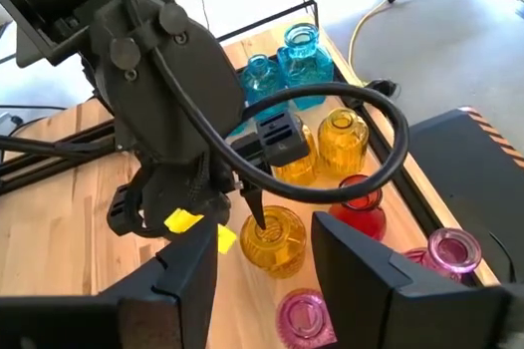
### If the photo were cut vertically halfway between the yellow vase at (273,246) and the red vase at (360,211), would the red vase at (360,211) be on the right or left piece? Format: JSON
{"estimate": "right"}

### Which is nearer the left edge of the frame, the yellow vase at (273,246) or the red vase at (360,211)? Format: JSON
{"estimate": "the yellow vase"}

